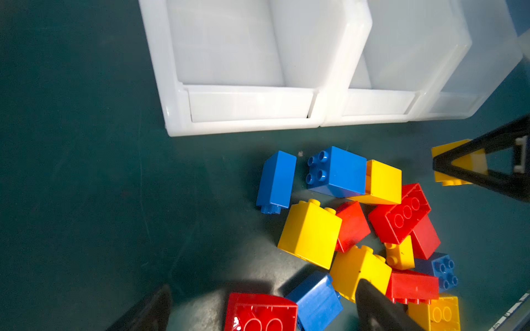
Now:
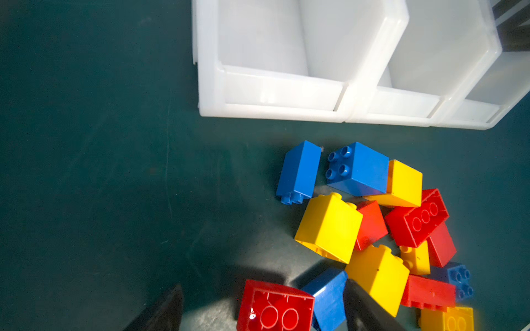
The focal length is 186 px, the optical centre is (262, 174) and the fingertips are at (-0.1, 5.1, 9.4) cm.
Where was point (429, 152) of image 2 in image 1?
[409, 147]
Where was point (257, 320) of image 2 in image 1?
out of view
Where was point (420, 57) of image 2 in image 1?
[395, 53]
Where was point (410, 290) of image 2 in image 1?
[393, 287]
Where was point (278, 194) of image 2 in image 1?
[258, 204]
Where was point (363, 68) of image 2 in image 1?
[331, 75]
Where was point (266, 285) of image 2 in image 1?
[249, 297]
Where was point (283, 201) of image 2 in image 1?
[263, 211]
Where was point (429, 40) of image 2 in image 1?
[402, 35]
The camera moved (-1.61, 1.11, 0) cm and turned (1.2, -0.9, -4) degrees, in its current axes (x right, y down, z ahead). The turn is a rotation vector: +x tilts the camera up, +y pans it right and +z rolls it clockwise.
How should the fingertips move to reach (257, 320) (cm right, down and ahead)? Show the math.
In image 1: out of view, so can't triangulate
Estimated depth ~ 11.8 cm
Right of the camera ~ -0.3 cm
Down from the camera ~ 8.7 cm
Offset = (right, down, depth) - fingertips = (-0.3, 8.7, 11.8) - (-0.1, 5.1, 9.4) = (-0.2, 3.6, 2.4) cm
Would the fingertips close on that exact spot? no
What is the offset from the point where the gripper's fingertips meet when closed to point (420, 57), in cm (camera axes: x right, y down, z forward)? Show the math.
In image 1: (395, 53)
Lens distortion: small, but non-square pixels can throw off triangulation
Estimated depth ~ 19.6 cm
Right of the camera ~ 16.7 cm
Down from the camera ~ -11.6 cm
Offset = (right, down, depth) - fingertips = (16.7, -11.6, 19.6) - (-0.1, 5.1, 9.4) = (16.8, -16.7, 10.2) cm
Would the fingertips close on that exact spot? no
